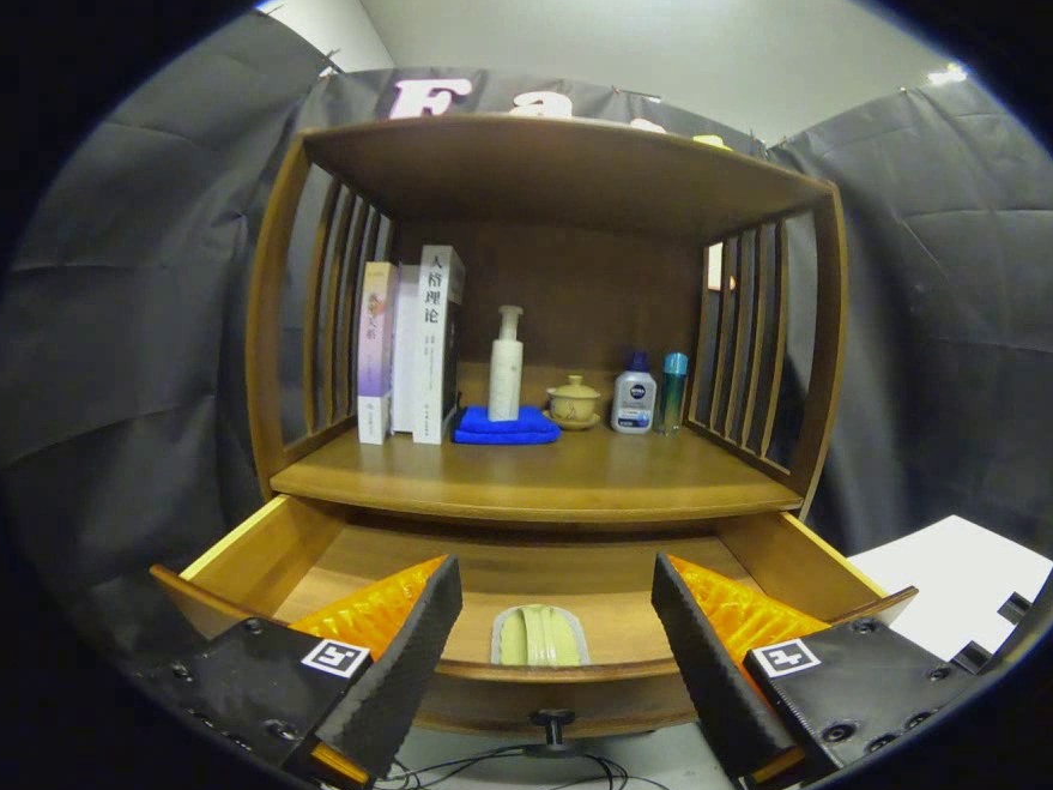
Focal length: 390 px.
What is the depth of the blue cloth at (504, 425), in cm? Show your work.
True size ≈ 12.5 cm
Edges: (458, 425), (556, 425)
Size in the image = 556 - 458 = 98 px
Distance from the camera = focal length * true size / size in the image = 390 * 12.5 / 98 = 49.7 cm
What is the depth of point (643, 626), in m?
0.29
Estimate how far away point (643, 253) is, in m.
0.61
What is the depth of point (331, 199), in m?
0.32
